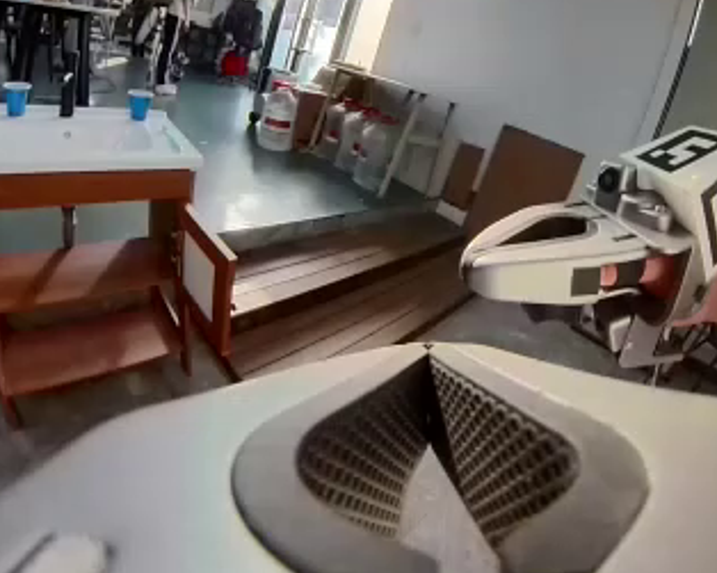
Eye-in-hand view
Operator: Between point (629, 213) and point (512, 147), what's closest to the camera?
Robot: Point (629, 213)
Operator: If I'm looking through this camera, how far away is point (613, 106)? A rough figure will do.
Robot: 1.5m
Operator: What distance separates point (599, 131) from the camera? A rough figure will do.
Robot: 1.6m
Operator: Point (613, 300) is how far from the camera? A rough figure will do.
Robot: 0.2m
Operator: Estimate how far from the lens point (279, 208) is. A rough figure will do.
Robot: 1.7m
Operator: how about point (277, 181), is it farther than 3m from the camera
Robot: No
